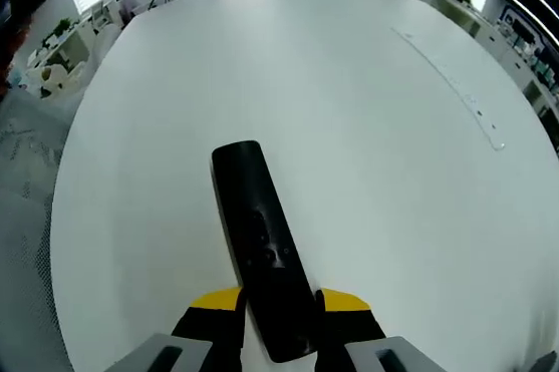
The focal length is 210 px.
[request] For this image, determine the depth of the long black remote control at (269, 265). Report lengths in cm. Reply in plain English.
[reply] Looking through the camera, the long black remote control at (269, 265) is about 11.2 centimeters away.
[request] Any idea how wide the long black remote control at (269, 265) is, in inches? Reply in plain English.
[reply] Measured across, the long black remote control at (269, 265) comes to 1.4 inches.
